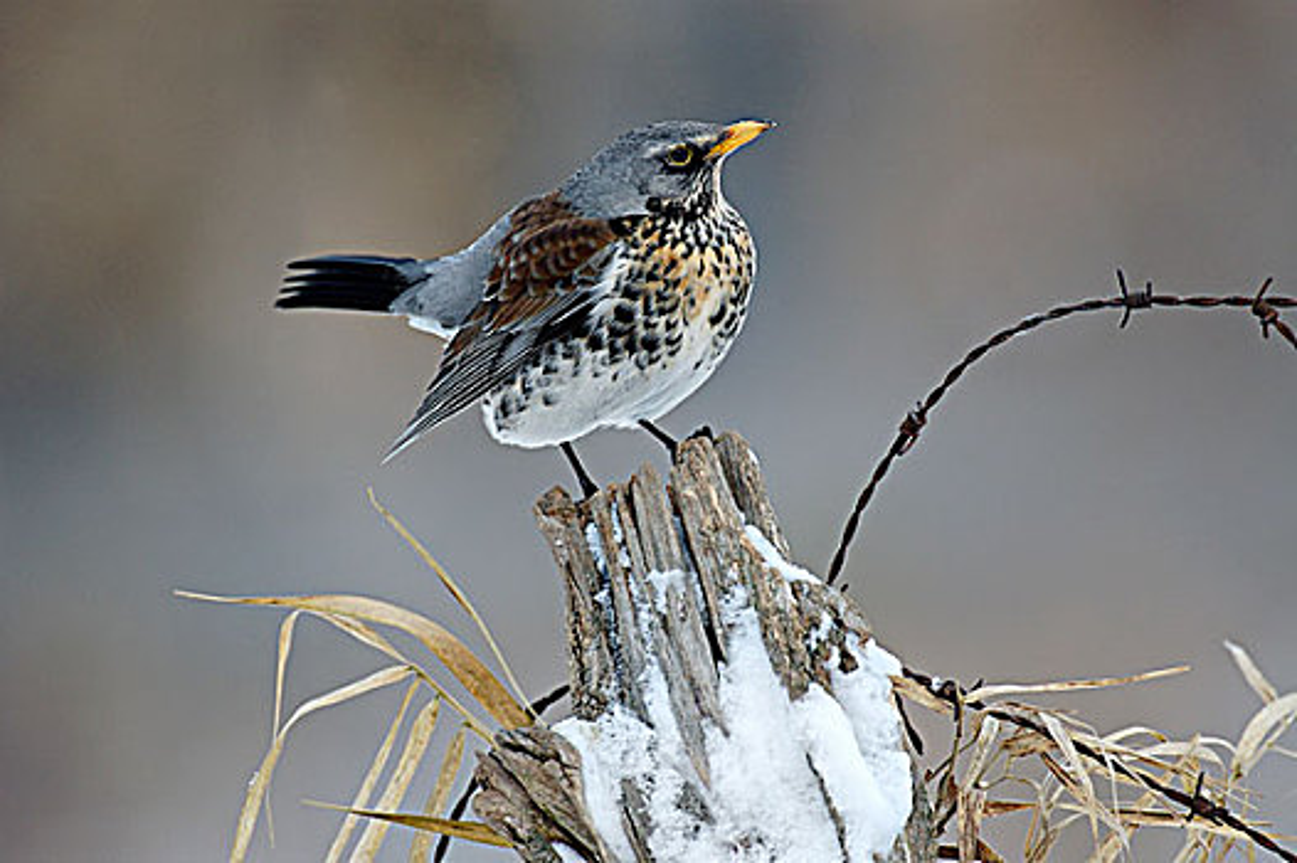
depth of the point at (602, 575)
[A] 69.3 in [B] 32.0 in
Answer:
[B]
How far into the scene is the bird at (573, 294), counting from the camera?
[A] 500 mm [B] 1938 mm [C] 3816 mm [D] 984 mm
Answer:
[D]
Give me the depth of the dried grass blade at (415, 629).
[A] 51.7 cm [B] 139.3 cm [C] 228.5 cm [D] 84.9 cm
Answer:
[D]
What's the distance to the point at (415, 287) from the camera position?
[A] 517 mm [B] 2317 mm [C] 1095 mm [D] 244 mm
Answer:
[C]
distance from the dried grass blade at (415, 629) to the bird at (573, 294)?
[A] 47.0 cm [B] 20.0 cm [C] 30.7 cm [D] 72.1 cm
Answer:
[B]
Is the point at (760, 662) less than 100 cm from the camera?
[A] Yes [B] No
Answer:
[A]
